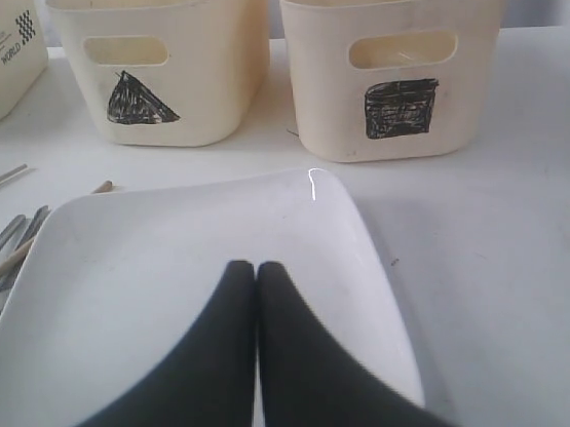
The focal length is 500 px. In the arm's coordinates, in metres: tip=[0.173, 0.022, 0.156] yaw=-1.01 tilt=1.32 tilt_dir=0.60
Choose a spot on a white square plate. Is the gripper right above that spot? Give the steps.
White square plate: at (181, 264)
Going straight down, the gripper lands: below the picture
Error right in the picture ≈ -0.063 m
Error up in the picture ≈ 0.153 m
Picture right, in the arm's axes = (cos(yaw), sin(yaw)) = (cos(-1.01), sin(-1.01)) = (0.532, -0.847)
Picture up, in the arm's axes = (-sin(yaw), cos(yaw)) = (0.847, 0.532)
Move = error right × picture right + error up × picture up = -0.063 × (0.532, -0.847) + 0.153 × (0.847, 0.532) = (0.096, 0.135) m
New position = tip + move = (0.173, 0.022) + (0.096, 0.135) = (0.269, 0.157) m
Distance to move = √(0.096² + 0.135²) = 0.166 m
Lined up (within 0.02 m)? 0.166 ≥ 0.02, so no
